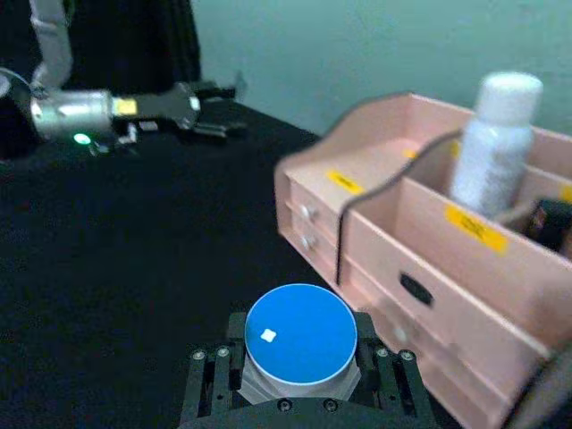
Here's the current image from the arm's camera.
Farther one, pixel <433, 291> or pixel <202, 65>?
My answer is pixel <202, 65>.
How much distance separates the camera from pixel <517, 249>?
Approximately 0.229 meters.
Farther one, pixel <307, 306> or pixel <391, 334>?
Pixel <391, 334>, by depth.
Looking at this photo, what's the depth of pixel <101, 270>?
Around 0.382 meters.
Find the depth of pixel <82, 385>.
Depth: 0.271 meters.
